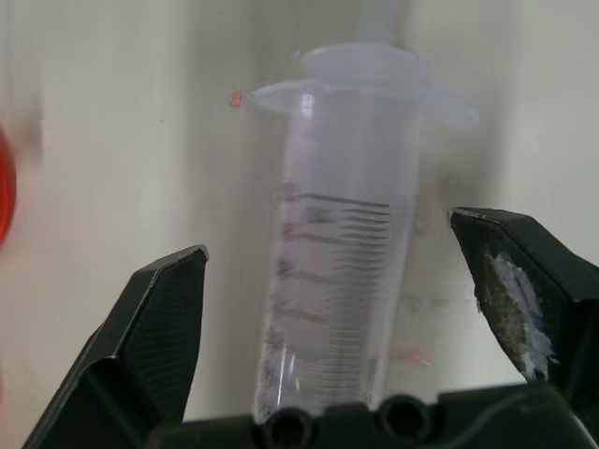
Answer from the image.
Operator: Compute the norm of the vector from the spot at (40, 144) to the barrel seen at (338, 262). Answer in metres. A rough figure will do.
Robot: 0.13 m
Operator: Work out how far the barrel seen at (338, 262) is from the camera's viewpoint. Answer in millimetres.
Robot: 91 mm
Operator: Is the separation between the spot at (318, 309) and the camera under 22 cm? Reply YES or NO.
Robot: YES
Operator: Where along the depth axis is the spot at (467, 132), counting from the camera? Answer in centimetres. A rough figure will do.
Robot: 11 cm
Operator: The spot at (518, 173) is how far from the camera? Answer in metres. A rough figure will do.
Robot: 0.11 m
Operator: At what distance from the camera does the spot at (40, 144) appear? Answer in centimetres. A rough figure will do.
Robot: 15 cm
